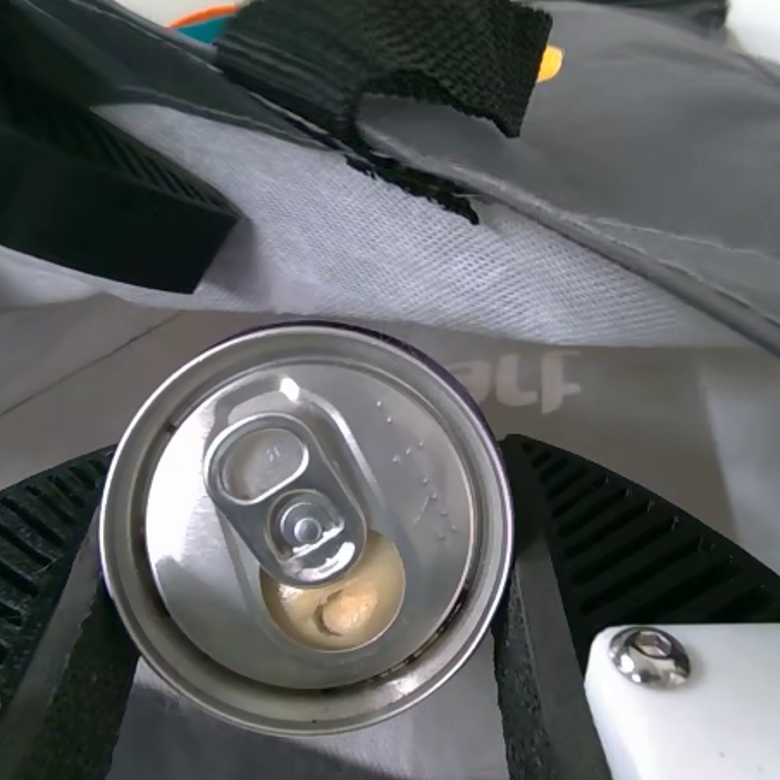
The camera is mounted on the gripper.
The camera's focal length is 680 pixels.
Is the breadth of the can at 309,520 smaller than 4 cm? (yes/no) No.
